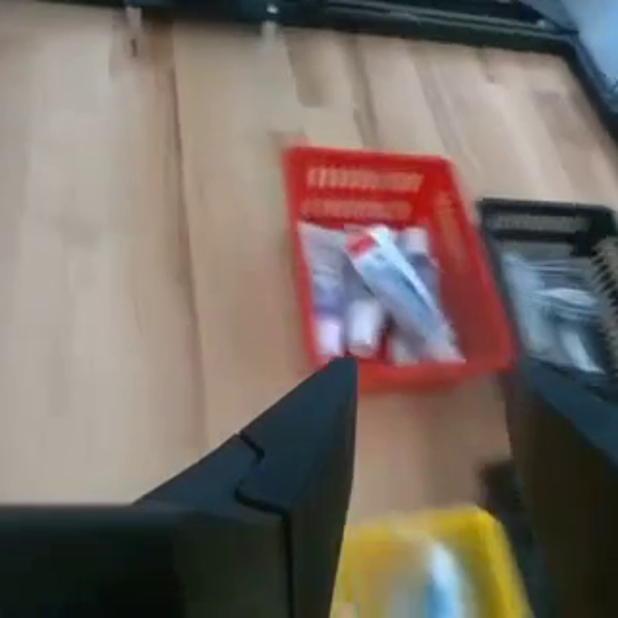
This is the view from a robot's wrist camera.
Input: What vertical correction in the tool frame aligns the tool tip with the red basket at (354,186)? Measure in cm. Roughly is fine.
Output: down: 4 centimeters
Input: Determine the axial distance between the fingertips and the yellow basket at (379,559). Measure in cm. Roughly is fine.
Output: 12 centimeters
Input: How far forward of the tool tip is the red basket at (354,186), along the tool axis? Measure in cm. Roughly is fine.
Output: 31 centimeters
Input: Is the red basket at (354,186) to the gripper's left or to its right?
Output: left
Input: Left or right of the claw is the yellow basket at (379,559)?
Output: left
